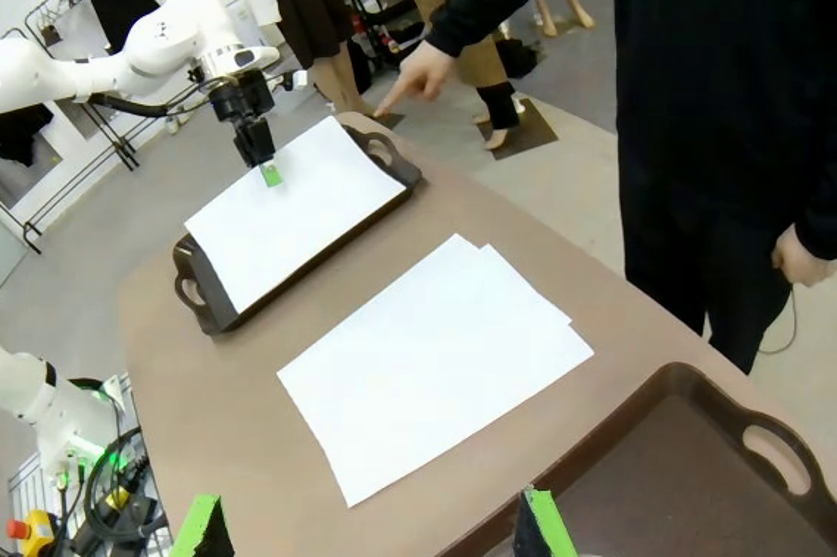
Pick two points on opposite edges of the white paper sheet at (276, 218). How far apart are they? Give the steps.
Actual size: about 31.4 cm
Edges: (214, 266), (363, 153)
Size in pixels = sqrt((363 - 214)^2 + (266 - 153)^2) = 187 px
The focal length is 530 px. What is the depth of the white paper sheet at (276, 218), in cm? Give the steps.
Depth = focal length * actual size / size in pixels = 530 * 31.4 / 187 = 89.0 cm
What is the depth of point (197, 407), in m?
0.699
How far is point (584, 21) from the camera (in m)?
2.498
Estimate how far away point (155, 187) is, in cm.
346.8
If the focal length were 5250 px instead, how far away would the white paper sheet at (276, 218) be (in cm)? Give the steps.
Depth = focal length * actual size / size in pixels = 5250 * 31.4 / 187 = 881.6 cm
